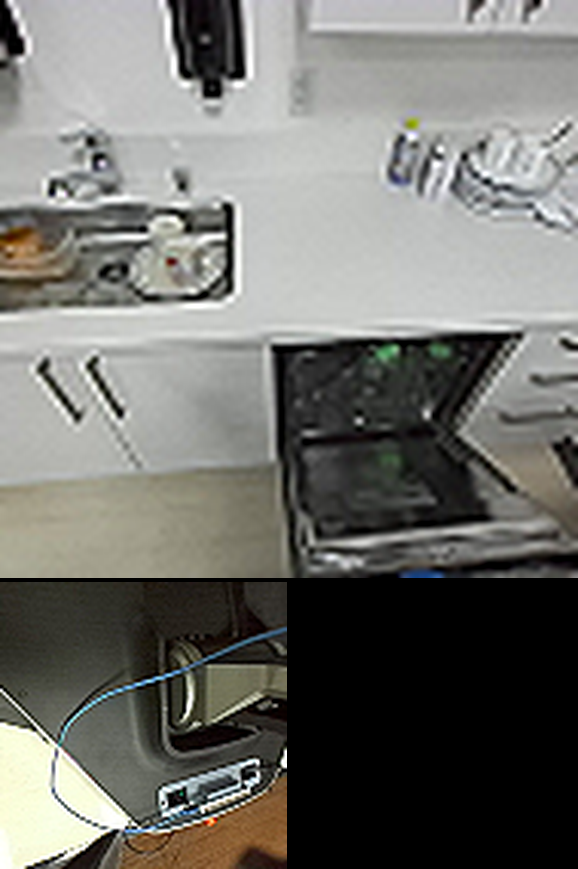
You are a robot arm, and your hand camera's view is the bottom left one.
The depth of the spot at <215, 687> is 314 mm.
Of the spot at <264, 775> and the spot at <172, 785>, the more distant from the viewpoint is the spot at <264, 775>.
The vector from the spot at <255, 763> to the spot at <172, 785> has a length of 187 mm.
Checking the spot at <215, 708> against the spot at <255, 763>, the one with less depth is the spot at <215, 708>.
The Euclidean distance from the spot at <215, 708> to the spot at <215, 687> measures 25 mm.
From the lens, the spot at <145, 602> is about 423 mm away.
